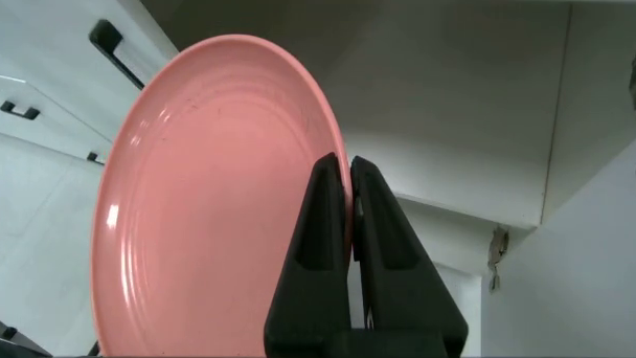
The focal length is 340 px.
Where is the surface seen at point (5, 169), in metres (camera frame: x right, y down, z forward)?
(-1.149, -0.037, 1.263)

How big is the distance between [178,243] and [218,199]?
35mm

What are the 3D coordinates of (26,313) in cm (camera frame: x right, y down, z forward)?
(-86.3, 39.9, 102.2)

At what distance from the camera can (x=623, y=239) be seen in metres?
0.200

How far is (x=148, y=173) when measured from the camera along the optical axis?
18.7cm

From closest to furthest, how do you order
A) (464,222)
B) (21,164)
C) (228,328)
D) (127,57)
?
(228,328), (127,57), (464,222), (21,164)

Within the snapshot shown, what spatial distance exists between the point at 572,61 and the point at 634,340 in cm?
33.2

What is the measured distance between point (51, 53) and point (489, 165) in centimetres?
50.2

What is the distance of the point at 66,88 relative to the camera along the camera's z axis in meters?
0.445

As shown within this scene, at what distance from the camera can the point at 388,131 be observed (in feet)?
1.523

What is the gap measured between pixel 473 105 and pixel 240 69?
384 millimetres

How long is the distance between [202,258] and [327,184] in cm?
9.6

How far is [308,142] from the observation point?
0.137 m

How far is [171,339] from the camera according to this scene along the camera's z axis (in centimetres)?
16.8

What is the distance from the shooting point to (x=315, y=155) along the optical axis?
13.4cm

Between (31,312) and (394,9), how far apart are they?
127.2 cm

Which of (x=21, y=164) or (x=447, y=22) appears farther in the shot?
(x=21, y=164)

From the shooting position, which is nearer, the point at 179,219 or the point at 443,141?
the point at 179,219

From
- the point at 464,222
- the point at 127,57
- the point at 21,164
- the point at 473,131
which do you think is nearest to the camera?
the point at 127,57

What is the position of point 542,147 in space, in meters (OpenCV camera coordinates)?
(0.269, -0.038, 0.404)

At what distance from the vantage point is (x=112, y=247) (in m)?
0.189

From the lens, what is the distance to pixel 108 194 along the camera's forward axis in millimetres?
189

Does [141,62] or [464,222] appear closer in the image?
[141,62]
